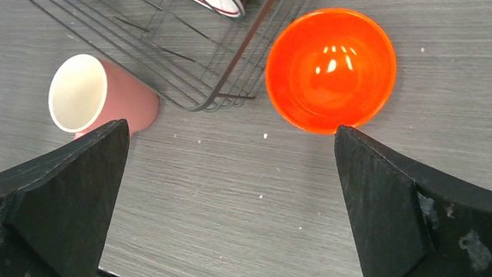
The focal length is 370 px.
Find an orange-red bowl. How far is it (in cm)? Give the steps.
Location: (330, 69)
Edge pixels: (284, 117), (377, 24)
Size in the image = √((377 - 284)² + (117 - 24)²) = 132 px
Real size ≈ 11.1 cm
Distance = focal length × real size / size in the image = 370 × 11.1 / 132 = 31.1 cm
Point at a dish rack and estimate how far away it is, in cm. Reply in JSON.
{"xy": [195, 52], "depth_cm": 45.2}
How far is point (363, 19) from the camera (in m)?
0.312
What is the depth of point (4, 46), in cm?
62.7
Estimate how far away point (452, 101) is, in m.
0.324
